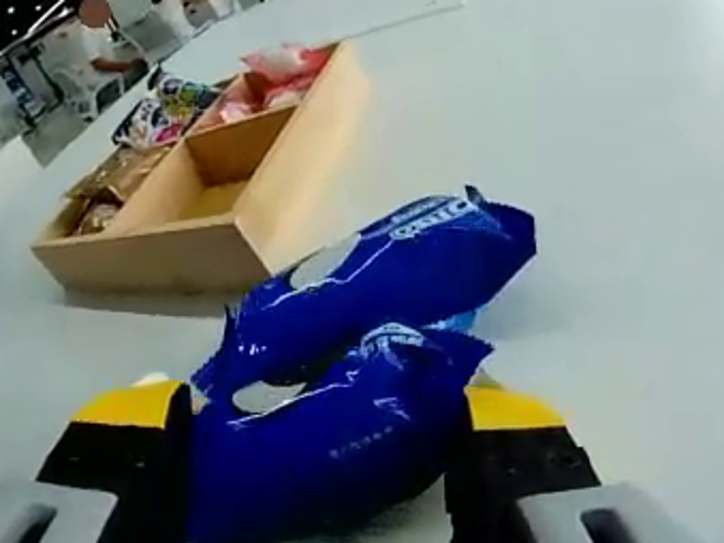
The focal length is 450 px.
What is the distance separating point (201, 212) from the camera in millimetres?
278

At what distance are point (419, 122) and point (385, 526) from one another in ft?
0.74

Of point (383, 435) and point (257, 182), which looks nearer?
point (383, 435)

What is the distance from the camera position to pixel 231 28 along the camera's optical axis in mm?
838

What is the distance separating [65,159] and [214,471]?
732 mm

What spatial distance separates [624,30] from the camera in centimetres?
24.9

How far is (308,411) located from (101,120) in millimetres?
848

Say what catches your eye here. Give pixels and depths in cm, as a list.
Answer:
- wooden tray (203, 223): 18.5 cm

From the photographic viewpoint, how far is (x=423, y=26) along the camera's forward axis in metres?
0.39

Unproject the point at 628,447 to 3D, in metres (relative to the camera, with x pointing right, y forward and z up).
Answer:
(0.077, 0.107, -0.054)

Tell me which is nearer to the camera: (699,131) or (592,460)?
(592,460)

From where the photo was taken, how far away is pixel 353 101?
0.971ft

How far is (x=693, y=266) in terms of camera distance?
131mm

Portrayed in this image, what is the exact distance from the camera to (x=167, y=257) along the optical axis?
0.691 ft

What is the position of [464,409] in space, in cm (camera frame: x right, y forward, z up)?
(2.4, 10.2, -3.3)

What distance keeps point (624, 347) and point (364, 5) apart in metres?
0.58

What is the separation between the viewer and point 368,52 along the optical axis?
39.4 centimetres

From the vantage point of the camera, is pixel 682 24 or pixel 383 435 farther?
pixel 682 24
